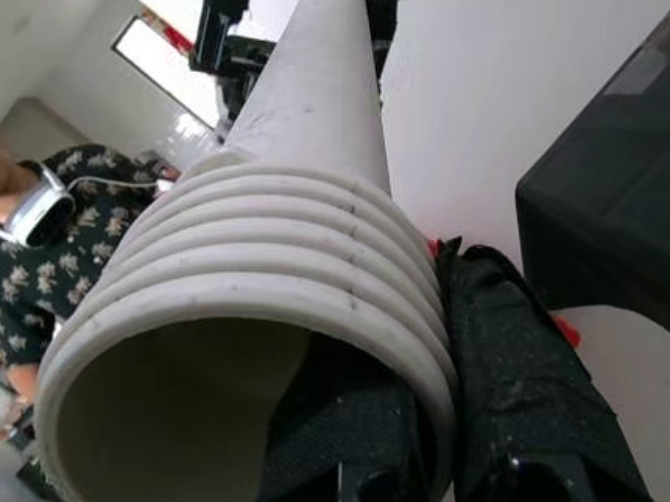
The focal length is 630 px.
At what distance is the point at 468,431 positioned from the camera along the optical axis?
65mm

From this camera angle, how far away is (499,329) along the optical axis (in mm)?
70

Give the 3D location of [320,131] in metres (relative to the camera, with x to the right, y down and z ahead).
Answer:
(-0.002, -0.021, 0.108)

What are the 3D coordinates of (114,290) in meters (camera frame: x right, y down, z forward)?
(-0.024, 0.004, 0.069)

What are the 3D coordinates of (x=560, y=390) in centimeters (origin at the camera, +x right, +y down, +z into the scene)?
(2.3, 1.4, 6.2)

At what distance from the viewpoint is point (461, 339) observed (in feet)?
0.233

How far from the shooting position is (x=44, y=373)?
7.1 cm

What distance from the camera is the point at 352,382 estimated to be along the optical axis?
65 mm

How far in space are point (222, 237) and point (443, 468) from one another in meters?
0.035

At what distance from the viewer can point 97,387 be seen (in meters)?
0.081

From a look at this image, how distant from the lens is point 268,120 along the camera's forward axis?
113 millimetres

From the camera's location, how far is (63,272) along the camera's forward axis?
4.254ft

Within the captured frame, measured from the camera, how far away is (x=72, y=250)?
4.248 ft

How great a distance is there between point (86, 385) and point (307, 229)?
1.37 inches

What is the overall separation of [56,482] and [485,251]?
0.060 m

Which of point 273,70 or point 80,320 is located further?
point 273,70

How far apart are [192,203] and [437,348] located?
0.035 meters

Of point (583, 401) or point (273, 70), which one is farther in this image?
point (273, 70)

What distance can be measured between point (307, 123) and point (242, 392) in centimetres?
4.7

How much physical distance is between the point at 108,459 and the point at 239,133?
0.058m
